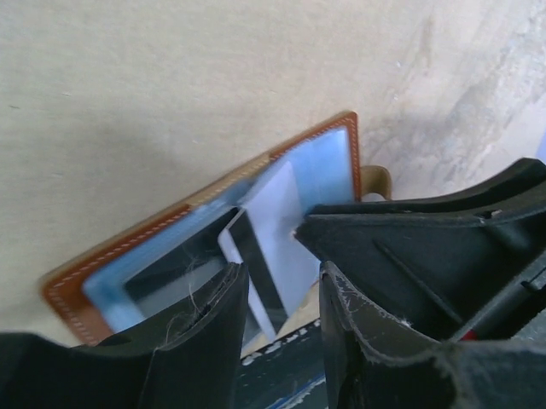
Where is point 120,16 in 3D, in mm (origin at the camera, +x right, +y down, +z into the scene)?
(-44, -55, 111)

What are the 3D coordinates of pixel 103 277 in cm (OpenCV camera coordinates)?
(-6.0, 2.6, 13.6)

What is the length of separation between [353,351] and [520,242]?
0.110 meters

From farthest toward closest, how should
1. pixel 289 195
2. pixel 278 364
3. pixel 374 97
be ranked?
pixel 278 364, pixel 374 97, pixel 289 195

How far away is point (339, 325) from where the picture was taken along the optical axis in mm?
85

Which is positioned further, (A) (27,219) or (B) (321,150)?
(B) (321,150)

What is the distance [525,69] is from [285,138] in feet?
1.001

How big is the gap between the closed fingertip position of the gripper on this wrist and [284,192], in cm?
4.3

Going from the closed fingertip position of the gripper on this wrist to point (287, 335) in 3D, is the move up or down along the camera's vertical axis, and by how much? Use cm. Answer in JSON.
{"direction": "down", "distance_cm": 6.1}

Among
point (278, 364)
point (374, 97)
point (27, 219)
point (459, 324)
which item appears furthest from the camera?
point (278, 364)

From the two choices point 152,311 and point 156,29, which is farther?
point 152,311

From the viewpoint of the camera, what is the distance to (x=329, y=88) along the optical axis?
6.99 inches

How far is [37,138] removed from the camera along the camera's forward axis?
0.110 metres

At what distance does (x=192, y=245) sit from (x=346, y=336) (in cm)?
9.2

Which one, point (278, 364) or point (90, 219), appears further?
point (278, 364)

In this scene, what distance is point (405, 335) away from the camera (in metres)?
0.073

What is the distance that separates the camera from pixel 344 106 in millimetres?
189

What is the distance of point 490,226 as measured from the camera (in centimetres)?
14.0

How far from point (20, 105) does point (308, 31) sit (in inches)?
4.28

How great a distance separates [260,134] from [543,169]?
13.9 centimetres

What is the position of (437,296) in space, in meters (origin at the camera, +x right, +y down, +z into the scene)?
(0.069, 0.039, 0.147)

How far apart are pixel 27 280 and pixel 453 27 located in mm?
260

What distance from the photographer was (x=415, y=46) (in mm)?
208

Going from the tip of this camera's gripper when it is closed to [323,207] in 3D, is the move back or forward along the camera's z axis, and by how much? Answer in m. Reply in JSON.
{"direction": "forward", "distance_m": 0.040}

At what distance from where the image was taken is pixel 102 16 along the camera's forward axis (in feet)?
0.355

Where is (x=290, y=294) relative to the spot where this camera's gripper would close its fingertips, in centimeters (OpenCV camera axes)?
(0.6, 2.4, 5.7)

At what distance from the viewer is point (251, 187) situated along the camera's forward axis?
0.165 metres
